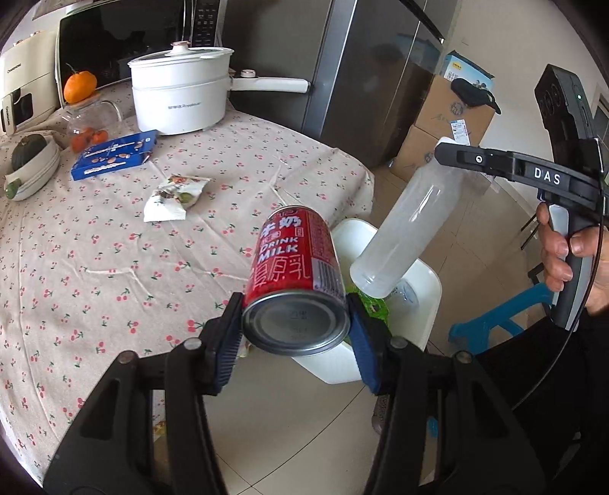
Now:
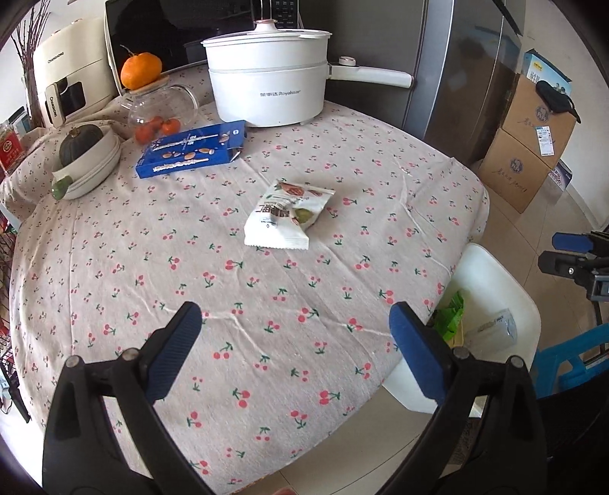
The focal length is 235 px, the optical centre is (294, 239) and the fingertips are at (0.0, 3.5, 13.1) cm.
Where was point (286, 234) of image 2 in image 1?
[170, 209]
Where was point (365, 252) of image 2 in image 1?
[232, 221]
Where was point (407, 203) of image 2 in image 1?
[275, 184]
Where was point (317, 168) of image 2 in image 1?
[206, 164]
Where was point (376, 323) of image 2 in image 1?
[234, 271]
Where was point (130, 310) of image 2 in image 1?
[63, 276]
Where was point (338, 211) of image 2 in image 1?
[216, 194]
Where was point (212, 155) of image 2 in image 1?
[128, 159]
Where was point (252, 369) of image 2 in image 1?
[141, 306]
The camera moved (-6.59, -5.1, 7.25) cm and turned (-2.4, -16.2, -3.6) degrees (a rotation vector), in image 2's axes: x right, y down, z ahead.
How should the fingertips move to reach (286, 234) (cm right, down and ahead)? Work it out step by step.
Match in image 1: (170, 209)
Lens distortion: too large to triangulate
Depth by eye ≈ 22.1 cm
Right of the camera = (x − centre x) × depth / focal length = (286 − 294) × 22.1 / 235 = -0.8 cm
Down from the camera = (y − centre y) × depth / focal length = (234 − 239) × 22.1 / 235 = -0.5 cm
Offset = (right, down, depth) − fingertips = (-0.8, -0.5, 22.1) − (0.0, 3.5, 13.1) = (-0.8, -4.0, 9.0) cm
Between the fingers? no
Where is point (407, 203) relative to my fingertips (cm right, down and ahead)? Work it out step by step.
Match in image 1: (275, 184)
Lens distortion: too large to triangulate
Depth by eye ≈ 26.5 cm
Right of the camera ≈ 14.1 cm
Down from the camera ≈ -4.5 cm
Offset = (right, down, depth) − fingertips = (14.1, -4.5, 26.5) − (0.0, 3.5, 13.1) = (14.1, -8.0, 13.4) cm
Between the fingers? no
